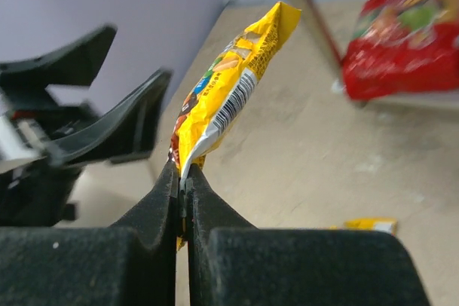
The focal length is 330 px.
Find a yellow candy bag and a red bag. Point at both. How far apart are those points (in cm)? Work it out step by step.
Yellow candy bag: pixel (216, 99), depth ≈ 13.9 cm
Red bag: pixel (411, 45), depth ≈ 38.9 cm
Difference in the image plane ≈ 27.5 cm
Depth difference = 38.9 − 13.9 = 25.0 cm
Straight-line distance = √(difference in the image plane² + depth difference²) = √(27.5² + 25.0²) = 37.2 cm
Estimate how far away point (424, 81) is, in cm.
38.4
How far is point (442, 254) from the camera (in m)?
0.389
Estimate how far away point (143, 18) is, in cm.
84.2
